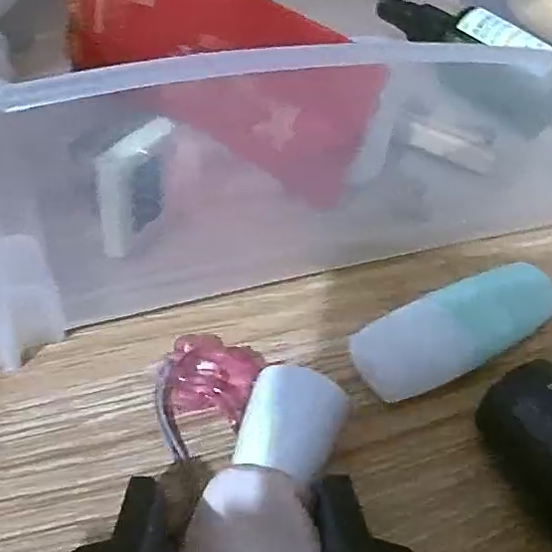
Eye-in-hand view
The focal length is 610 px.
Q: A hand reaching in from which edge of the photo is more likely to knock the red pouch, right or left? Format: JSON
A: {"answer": "left"}
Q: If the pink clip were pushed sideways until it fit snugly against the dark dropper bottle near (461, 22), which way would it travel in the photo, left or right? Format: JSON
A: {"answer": "right"}
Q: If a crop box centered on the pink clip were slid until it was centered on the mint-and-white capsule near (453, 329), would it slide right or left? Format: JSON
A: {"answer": "right"}
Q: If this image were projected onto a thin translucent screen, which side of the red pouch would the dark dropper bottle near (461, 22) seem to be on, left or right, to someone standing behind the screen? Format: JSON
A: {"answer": "left"}
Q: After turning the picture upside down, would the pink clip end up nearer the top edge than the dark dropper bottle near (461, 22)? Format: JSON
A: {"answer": "yes"}
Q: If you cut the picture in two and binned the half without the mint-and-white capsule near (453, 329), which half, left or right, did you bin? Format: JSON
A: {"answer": "left"}
